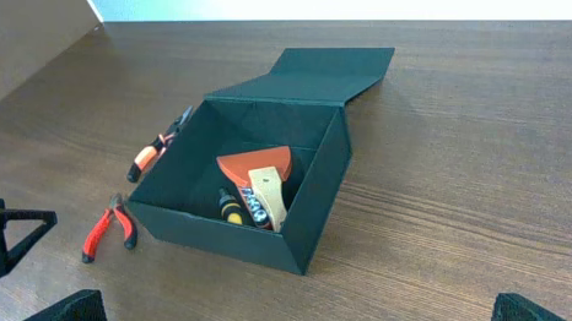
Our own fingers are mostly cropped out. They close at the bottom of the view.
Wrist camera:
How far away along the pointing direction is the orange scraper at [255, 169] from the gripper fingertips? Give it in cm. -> roughly 37.4 centimeters
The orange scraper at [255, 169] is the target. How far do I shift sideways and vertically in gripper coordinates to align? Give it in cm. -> left 5.3 centimeters, down 13.5 centimeters
